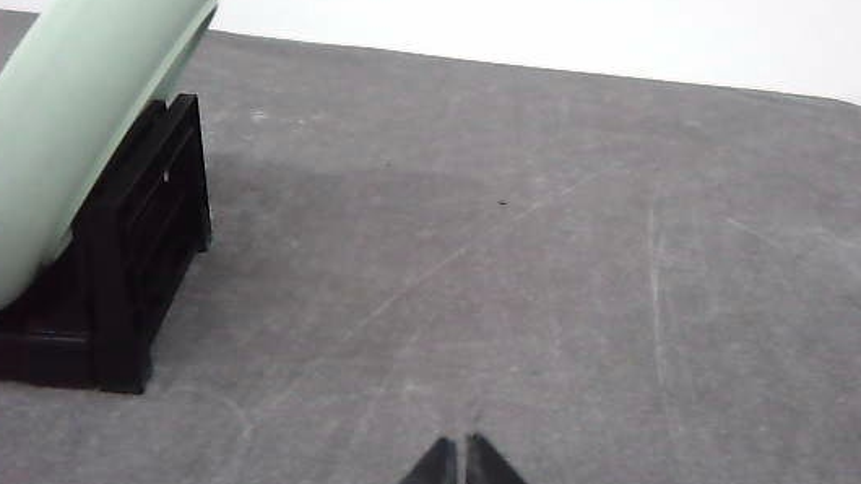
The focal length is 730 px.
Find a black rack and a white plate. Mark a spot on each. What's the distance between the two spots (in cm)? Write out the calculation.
Black rack: at (82, 328), depth ≈ 27.5 cm
White plate: at (111, 44), depth ≈ 20.6 cm
Difference across the image ≈ 9.4 cm
Depth difference = 27.5 - 20.6 = 6.9 cm
Distance = sqrt(difference across the image^2 + depth difference^2) = sqrt(9.4^2 + 6.9^2) = 11.7 cm
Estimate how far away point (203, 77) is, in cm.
57.2
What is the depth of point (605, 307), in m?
0.369
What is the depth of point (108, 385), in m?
0.283
